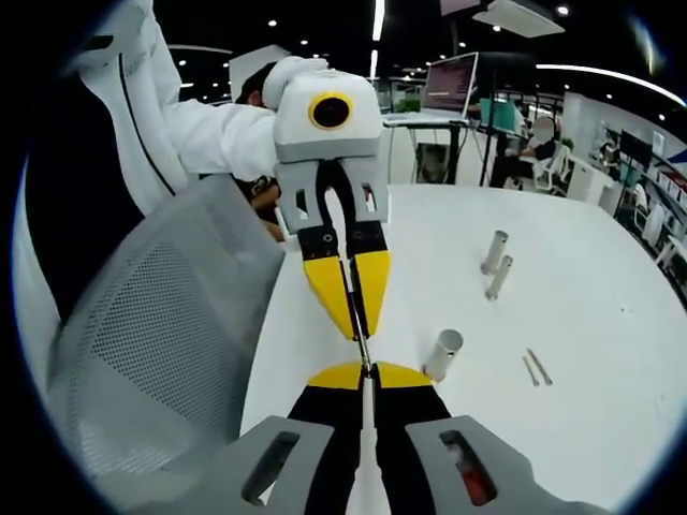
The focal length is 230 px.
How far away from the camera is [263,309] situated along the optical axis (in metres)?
0.283

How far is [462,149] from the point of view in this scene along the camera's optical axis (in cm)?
174.2

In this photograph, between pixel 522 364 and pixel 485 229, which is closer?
pixel 522 364

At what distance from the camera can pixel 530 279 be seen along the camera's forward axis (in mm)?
270

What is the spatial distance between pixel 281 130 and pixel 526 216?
54.4cm

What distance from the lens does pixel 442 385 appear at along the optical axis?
17.8 centimetres

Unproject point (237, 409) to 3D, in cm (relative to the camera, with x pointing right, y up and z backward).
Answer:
(-13.0, -16.1, -18.3)

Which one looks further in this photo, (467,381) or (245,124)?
(245,124)

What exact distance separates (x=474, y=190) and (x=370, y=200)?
0.514m

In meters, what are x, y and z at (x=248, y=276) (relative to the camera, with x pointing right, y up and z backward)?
(-0.145, -0.019, -0.278)

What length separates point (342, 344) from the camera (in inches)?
8.71

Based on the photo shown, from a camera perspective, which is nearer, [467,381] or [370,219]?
[370,219]

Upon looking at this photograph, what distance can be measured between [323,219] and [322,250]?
23 millimetres

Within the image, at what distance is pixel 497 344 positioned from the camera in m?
0.201

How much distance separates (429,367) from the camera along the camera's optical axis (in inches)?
6.81

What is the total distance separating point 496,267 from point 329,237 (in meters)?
0.260

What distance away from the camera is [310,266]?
12.2cm

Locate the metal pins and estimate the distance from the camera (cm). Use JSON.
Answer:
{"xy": [494, 252], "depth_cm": 26.5}
